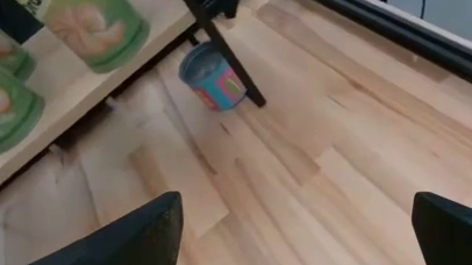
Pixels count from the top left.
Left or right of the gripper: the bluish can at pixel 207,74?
Left
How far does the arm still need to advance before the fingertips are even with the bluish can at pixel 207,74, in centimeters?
32.9 cm
